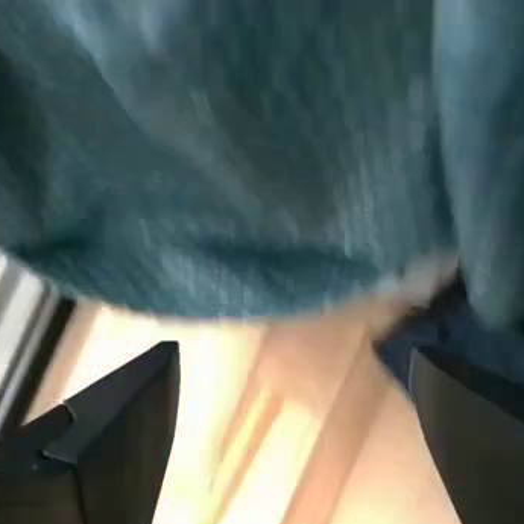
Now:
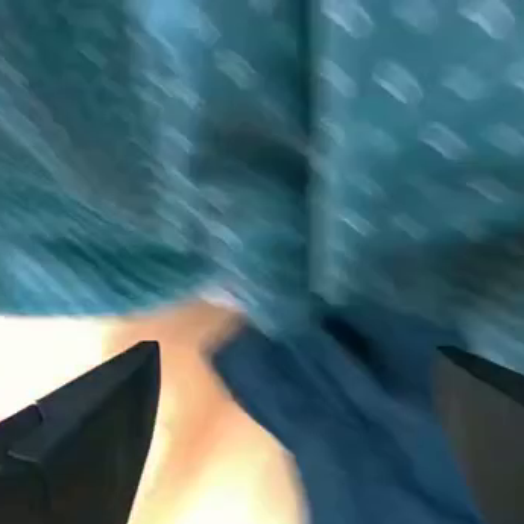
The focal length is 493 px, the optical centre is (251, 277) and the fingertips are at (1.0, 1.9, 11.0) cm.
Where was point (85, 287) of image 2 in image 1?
[247, 289]
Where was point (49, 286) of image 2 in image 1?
[208, 287]
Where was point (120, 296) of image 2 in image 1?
[283, 297]
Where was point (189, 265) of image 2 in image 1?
[359, 269]
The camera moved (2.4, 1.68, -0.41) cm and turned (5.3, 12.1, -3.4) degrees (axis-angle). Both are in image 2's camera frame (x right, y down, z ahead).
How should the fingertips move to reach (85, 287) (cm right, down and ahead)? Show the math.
Same point in image 1: (247, 289)
Lens distortion: small
Corrected for the turn = (247, 289) rotated by (-5.3, -12.1, 3.4) degrees = (139, 332)
Shift in x = 139 - 85 = 54 px
Pixels from centre = 139 - 251 = -112 px
Depth = (focal length × move right - pixels from centre × move ahead) / shift = (493 × 2.4 - (-112) × (-0.41)) / 54 = (1183.2 - 45.92) / 54 = 1137.28 / 54 = 21.1 cm
Right of the camera = (x - centre x) × depth / focal length = (85 - 251) × 21.1 / 493 = -7.1 cm
Down from the camera = (y - centre y) × depth / focal length = (287 - 277) × 21.1 / 493 = 0.4 cm
Offset = (right, down, depth) - fingertips = (-7.1, 0.4, 21.1) - (1.0, 1.9, 11.0) = (-8.1, -1.5, 10.1) cm
Between the fingers? no
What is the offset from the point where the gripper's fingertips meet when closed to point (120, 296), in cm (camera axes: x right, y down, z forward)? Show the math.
Same point in image 1: (283, 297)
Lens distortion: small
Corrected for the turn = (283, 297) rotated by (-5.3, -12.1, 3.4) degrees = (175, 342)
Shift in x = 175 - 120 = 55 px
Pixels from centre = 175 - 251 = -76 px
Depth = (focal length × move right - pixels from centre × move ahead) / shift = (493 × 2.4 - (-76) × (-0.41)) / 55 = (1183.2 - 31.16) / 55 = 1152.04 / 55 = 20.9 cm
Right of the camera = (x - centre x) × depth / focal length = (120 - 251) × 20.9 / 493 = -5.6 cm
Down from the camera = (y - centre y) × depth / focal length = (296 - 277) × 20.9 / 493 = 0.8 cm
Offset = (right, down, depth) - fingertips = (-5.6, 0.8, 20.9) - (1.0, 1.9, 11.0) = (-6.6, -1.1, 9.9) cm
Between the fingers? no
